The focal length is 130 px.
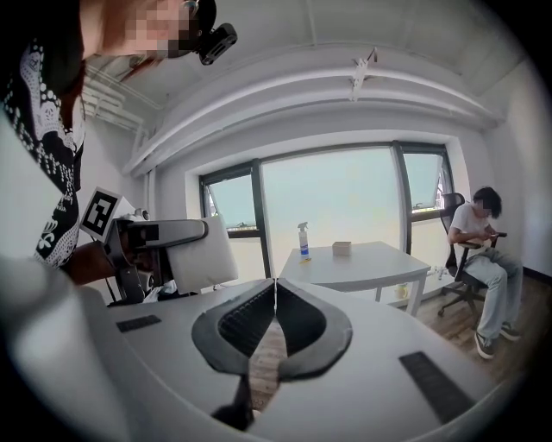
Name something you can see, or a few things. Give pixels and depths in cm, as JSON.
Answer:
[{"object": "small container", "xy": [341, 248], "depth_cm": 80.0}]

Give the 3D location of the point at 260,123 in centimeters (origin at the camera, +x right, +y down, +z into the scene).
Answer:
(-15.9, -94.5, 112.3)

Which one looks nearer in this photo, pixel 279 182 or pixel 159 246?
pixel 159 246

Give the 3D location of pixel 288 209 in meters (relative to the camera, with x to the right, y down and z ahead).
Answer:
(0.132, -0.104, 1.478)

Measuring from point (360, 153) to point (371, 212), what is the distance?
68.1 centimetres

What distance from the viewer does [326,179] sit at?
1357 mm

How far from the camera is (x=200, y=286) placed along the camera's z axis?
0.152 m

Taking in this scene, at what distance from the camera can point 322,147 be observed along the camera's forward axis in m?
1.285

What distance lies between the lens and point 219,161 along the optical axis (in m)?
1.334

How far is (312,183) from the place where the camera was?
55.01 inches

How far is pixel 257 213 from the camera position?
4.769ft

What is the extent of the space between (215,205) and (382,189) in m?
2.121

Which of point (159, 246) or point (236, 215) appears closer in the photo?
point (159, 246)

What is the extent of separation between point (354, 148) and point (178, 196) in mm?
2197

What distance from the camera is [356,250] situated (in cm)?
84.5

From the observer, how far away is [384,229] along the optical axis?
3.983 feet

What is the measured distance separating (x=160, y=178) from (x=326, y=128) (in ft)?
7.664
